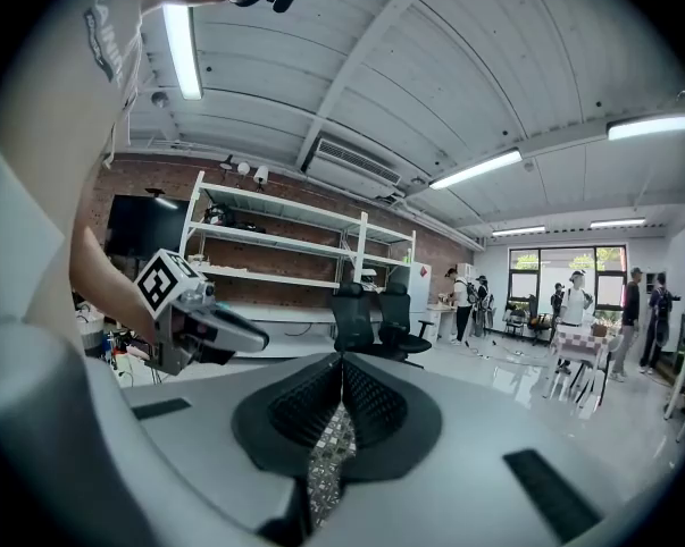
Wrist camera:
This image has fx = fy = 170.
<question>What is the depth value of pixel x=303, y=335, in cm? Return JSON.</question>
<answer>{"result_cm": 244.7}</answer>
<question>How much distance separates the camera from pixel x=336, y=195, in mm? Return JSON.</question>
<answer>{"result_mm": 2702}</answer>
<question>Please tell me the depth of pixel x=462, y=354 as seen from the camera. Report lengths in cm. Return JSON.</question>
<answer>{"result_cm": 252.4}</answer>
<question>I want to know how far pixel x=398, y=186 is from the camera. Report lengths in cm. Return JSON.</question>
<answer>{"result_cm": 287.3}</answer>
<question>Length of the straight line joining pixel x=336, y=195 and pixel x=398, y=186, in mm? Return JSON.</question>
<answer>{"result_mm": 1174}</answer>
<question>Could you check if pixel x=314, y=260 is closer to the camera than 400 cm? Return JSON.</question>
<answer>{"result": true}</answer>
